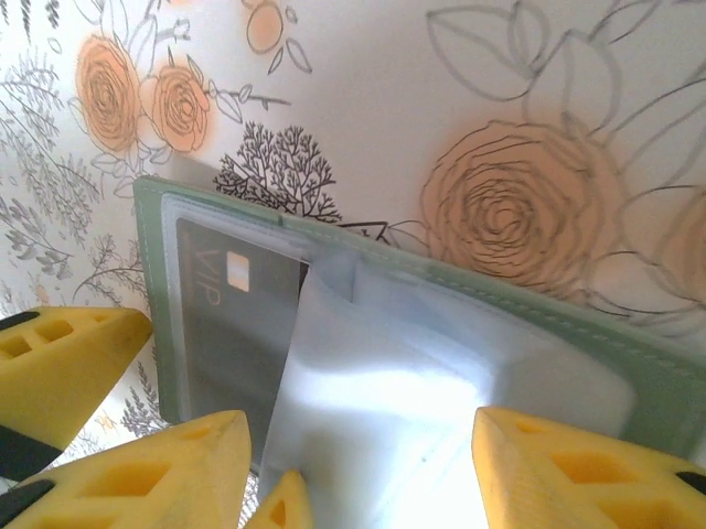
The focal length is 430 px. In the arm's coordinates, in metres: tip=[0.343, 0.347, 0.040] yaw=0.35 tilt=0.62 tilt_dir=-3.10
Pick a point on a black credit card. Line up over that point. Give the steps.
Black credit card: pixel (241, 287)
Spot straight below the gripper: (393, 397)
Error right in the image ≈ -0.052 m
Error up in the image ≈ 0.019 m
Image right, in the arm's axes = (cos(yaw), sin(yaw)) = (cos(0.35), sin(0.35)) = (0.939, 0.343)
Image up, in the arm's axes = (-sin(yaw), cos(yaw)) = (-0.343, 0.939)
Move = error right · image right + error up · image up = -0.052 · (0.939, 0.343) + 0.019 · (-0.343, 0.939) = (-0.055, 0.000) m
Target = tip + move = (0.343, 0.347) + (-0.055, 0.000) = (0.288, 0.347) m
Length of the move = √((-0.055)² + 0.000²) = 0.055 m
Already lined up (within 0.02 m)? 0.055 ≥ 0.02, so no
